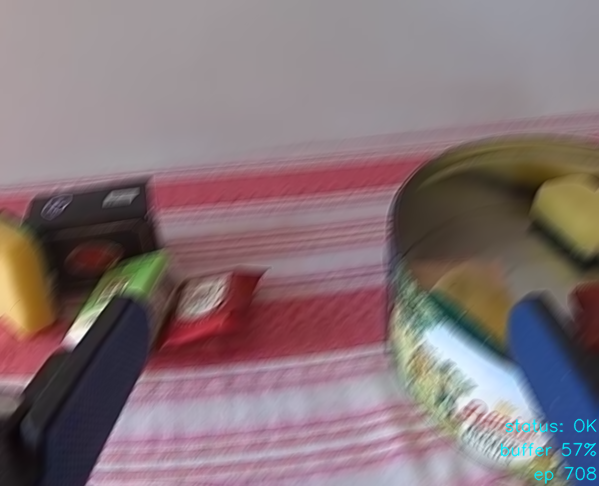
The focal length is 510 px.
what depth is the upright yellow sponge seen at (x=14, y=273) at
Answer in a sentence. Measured from the camera, the upright yellow sponge seen at (x=14, y=273) is 26.1 cm away.
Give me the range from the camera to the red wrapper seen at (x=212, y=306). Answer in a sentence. Seen from the camera, the red wrapper seen at (x=212, y=306) lies at a depth of 27.3 cm.
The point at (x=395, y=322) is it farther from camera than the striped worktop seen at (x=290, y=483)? yes
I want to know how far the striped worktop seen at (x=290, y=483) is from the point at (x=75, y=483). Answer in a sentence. A string stretched from the striped worktop seen at (x=290, y=483) to the point at (x=75, y=483) would measure 16.1 cm.
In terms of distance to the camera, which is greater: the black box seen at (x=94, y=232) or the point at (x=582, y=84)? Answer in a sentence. In terms of distance to the camera, between the black box seen at (x=94, y=232) and the point at (x=582, y=84) the larger belongs to the point at (x=582, y=84).
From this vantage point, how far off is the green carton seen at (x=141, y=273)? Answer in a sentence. Relative to the camera, the green carton seen at (x=141, y=273) sits at a depth of 28.8 cm.
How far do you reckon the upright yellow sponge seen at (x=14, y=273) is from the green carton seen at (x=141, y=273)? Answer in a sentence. A straight line from the upright yellow sponge seen at (x=14, y=273) to the green carton seen at (x=141, y=273) would be 7.6 cm long.
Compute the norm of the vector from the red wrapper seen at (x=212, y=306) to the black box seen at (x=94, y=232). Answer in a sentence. A string stretched from the red wrapper seen at (x=212, y=306) to the black box seen at (x=94, y=232) would measure 9.5 cm.
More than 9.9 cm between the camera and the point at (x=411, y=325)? yes
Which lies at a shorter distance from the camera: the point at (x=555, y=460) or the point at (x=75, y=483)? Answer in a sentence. In the comparison between the point at (x=555, y=460) and the point at (x=75, y=483), the closer to the camera is the point at (x=75, y=483).
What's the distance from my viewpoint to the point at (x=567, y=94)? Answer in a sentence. The point at (x=567, y=94) is at a depth of 54.4 cm.
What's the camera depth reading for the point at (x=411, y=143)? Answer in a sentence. From the lens, the point at (x=411, y=143) is about 50.4 cm away.
